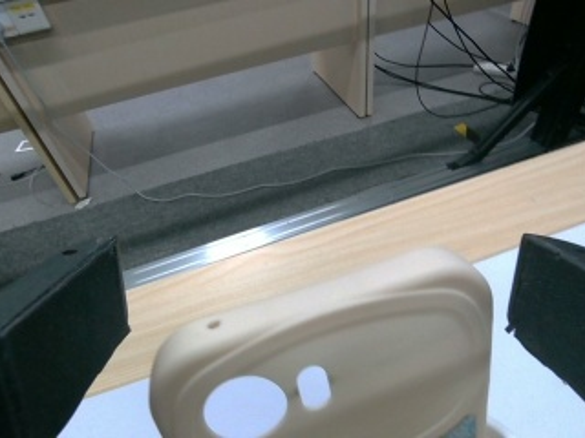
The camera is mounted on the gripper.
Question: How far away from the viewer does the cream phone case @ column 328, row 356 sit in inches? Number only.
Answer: 3.4

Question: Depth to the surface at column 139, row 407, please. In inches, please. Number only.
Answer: 9.5

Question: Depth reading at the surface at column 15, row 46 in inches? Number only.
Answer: 45.4

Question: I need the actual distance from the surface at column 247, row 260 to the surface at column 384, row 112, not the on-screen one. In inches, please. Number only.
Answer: 60.0

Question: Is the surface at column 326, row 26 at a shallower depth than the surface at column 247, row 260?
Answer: No.

